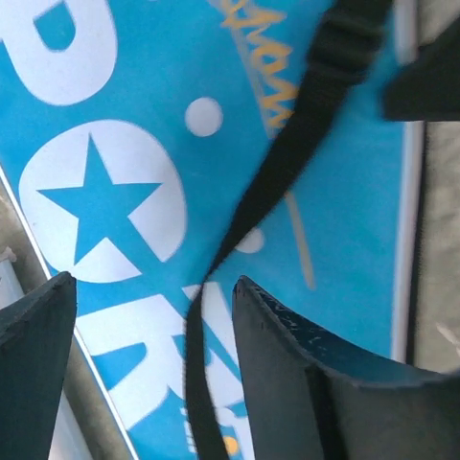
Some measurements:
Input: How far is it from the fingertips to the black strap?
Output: The black strap lies roughly 11.0 cm from the fingertips.
